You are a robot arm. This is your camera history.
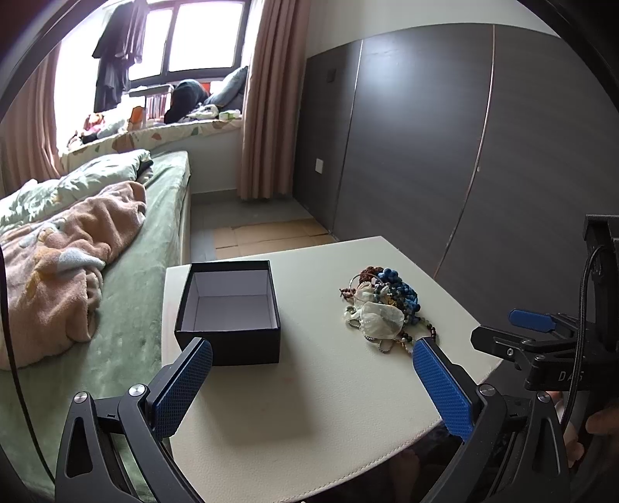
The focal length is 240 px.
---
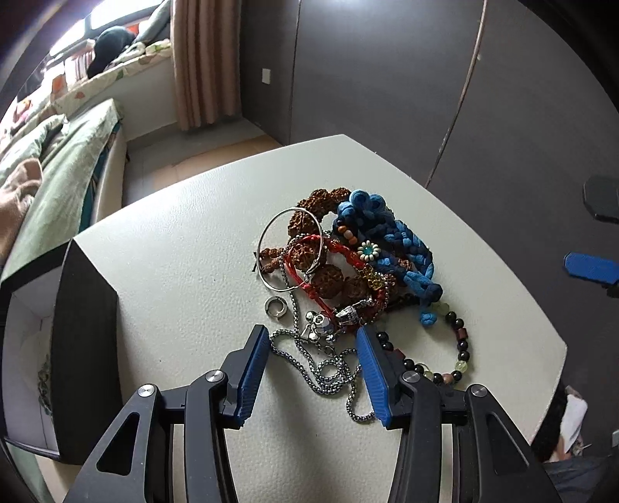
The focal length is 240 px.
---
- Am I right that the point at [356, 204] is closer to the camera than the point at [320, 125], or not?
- Yep.
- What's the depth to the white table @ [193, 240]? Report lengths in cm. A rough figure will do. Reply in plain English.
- The depth of the white table @ [193, 240] is 16cm.
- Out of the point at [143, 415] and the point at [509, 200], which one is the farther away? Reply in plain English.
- When the point at [143, 415] and the point at [509, 200] are compared by camera distance, the farther is the point at [509, 200].
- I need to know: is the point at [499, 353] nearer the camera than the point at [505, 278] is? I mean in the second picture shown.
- Yep.
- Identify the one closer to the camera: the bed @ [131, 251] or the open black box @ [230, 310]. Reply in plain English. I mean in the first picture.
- Comparing the bed @ [131, 251] and the open black box @ [230, 310], the smaller distance from the camera belongs to the open black box.
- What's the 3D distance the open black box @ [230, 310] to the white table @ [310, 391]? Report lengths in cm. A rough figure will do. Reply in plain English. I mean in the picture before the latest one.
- The actual distance between the open black box @ [230, 310] and the white table @ [310, 391] is close to 15cm.
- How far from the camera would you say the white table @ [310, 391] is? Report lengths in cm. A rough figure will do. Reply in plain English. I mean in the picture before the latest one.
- The distance between the camera and the white table @ [310, 391] comes out to 22cm.
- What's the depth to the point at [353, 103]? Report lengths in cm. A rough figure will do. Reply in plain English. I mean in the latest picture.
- The point at [353, 103] is at a depth of 62cm.
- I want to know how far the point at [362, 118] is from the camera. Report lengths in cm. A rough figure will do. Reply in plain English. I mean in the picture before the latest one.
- Along the camera's viewing axis, the point at [362, 118] is 96cm out.
